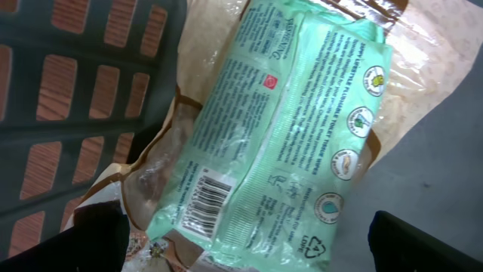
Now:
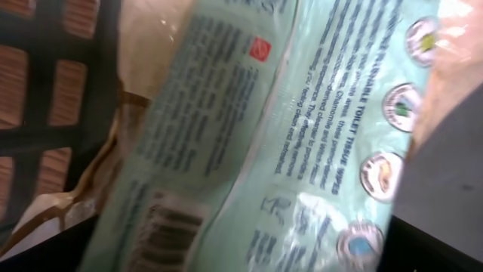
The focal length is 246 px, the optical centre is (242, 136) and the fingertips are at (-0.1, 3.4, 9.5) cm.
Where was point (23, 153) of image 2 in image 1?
[109, 135]
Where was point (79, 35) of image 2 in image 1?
[148, 55]
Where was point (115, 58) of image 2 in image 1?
[175, 70]
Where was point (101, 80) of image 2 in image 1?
[157, 85]
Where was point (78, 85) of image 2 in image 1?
[144, 88]
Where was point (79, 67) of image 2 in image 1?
[145, 77]
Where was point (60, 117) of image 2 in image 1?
[131, 110]
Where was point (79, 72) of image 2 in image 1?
[145, 81]
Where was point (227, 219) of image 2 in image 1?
[246, 187]
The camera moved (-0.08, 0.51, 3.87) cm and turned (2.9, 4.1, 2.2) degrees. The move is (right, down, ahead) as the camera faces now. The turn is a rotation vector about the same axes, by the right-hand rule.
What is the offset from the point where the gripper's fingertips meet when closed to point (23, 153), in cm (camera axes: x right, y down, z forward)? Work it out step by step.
Same point in image 1: (109, 135)
Lens distortion: small
With the camera's turn undone = (109, 135) rotated by (-2.9, -4.1, -2.2) degrees = (85, 153)
Parallax in x = 85 - 23 = 62 px
Pixels from centre = 85 - 242 = -157 px
Depth = (focal length × move right - pixels from centre × move ahead) / parallax = (246 × (-0.08) - (-157) × 3.87) / 62 = (-19.68 - (-607.59)) / 62 = 587.91 / 62 = 9.5 cm
Right of the camera ≈ -8.6 cm
Down from the camera ≈ 0.7 cm
Offset = (right, down, depth) - fingertips = (-8.6, 0.7, 9.5) - (-0.1, 3.4, 9.5) = (-8.5, -2.7, 0.0) cm
Would the fingertips close on that exact spot? no
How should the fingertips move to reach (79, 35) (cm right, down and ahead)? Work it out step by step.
Same point in image 1: (148, 55)
Lens distortion: small
With the camera's turn undone = (148, 55) rotated by (-2.9, -4.1, -2.2) degrees = (126, 70)
Parallax in x = 126 - 79 = 47 px
Pixels from centre = 126 - 242 = -116 px
Depth = (focal length × move right - pixels from centre × move ahead) / parallax = (246 × (-0.08) - (-116) × 3.87) / 47 = (-19.68 - (-448.92)) / 47 = 429.24 / 47 = 9.1 cm
Right of the camera = (x - centre x) × depth / focal length = (79 - 242) × 9.1 / 246 = -6.0 cm
Down from the camera = (y - centre y) × depth / focal length = (35 - 136) × 9.1 / 246 = -3.7 cm
Offset = (right, down, depth) - fingertips = (-6.0, -3.7, 9.1) - (-0.1, 3.4, 9.5) = (-5.9, -7.1, -0.4) cm
Would the fingertips close on that exact spot? no
